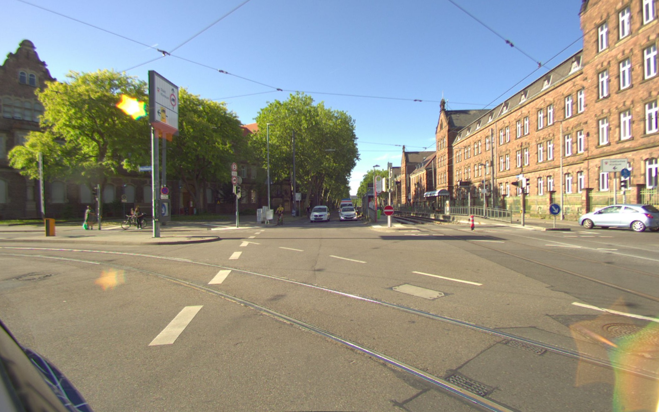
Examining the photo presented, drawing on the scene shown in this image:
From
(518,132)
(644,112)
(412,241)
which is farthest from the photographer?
(518,132)

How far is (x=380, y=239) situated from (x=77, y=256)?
11.9 m

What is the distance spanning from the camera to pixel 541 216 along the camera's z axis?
33.7 meters

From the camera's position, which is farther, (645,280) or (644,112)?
(644,112)

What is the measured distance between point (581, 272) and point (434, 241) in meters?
7.30

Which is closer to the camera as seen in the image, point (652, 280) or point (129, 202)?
point (652, 280)

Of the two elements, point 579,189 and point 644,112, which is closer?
point 644,112

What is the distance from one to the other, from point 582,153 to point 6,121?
200ft

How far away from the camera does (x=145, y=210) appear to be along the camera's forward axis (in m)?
48.1

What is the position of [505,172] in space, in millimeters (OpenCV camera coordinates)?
(25542, -4483, 48440)

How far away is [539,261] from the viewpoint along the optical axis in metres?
8.98

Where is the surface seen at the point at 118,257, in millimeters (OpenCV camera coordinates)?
(-6993, 1738, 11631)

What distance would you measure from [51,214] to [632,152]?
58555mm

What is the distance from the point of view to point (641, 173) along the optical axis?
24.6 metres

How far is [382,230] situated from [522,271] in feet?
49.9

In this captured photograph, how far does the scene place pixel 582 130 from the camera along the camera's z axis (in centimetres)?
3246

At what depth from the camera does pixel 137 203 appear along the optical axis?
5108 centimetres

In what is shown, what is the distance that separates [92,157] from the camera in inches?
1232

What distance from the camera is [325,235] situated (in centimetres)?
1948

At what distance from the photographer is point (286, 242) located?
14637 mm

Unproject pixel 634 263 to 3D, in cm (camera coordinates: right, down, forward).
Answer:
(779, 143, 861)

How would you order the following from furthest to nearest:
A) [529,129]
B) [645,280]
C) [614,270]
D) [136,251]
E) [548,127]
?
[529,129] → [548,127] → [136,251] → [614,270] → [645,280]

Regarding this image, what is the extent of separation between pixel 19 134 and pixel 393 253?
1850 inches
